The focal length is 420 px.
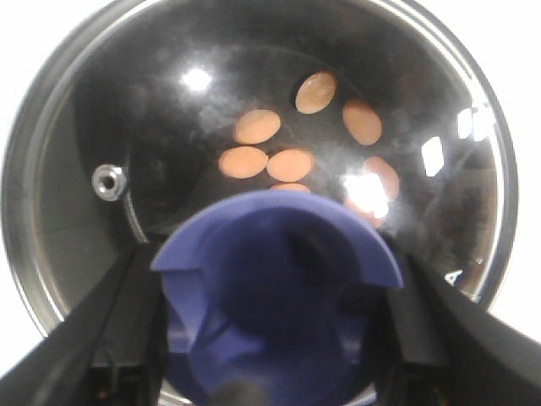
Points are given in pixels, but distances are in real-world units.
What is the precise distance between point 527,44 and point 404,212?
0.111 m

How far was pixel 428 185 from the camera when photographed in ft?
0.617

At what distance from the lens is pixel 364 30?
6.01 inches

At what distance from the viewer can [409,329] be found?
0.281 ft

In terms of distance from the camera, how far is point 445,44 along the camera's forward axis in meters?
0.140

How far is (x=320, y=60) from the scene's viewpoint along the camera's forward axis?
0.196 m

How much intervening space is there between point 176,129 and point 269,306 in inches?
5.00

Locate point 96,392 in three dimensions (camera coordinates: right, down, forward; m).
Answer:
(-0.031, 0.037, 0.075)

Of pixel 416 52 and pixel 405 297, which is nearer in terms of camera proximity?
pixel 405 297

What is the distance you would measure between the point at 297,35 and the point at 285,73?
24 mm

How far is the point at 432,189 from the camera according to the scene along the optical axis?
0.610 feet

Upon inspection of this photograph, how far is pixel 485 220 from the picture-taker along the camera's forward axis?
155 mm

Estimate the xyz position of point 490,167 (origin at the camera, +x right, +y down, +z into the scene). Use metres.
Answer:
(0.079, -0.007, 0.152)

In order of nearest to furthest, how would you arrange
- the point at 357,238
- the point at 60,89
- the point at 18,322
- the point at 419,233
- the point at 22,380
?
the point at 22,380
the point at 357,238
the point at 60,89
the point at 419,233
the point at 18,322

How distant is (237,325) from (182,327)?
0.013 metres

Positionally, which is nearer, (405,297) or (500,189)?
(405,297)

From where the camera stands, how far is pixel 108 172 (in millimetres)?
190

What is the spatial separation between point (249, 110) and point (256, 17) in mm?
50

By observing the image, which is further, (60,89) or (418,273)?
(60,89)

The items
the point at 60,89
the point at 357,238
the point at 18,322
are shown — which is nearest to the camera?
the point at 357,238

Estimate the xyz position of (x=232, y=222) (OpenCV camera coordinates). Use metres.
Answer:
(-0.008, 0.008, 0.087)

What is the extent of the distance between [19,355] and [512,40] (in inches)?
12.38

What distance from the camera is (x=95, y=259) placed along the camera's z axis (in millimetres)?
173
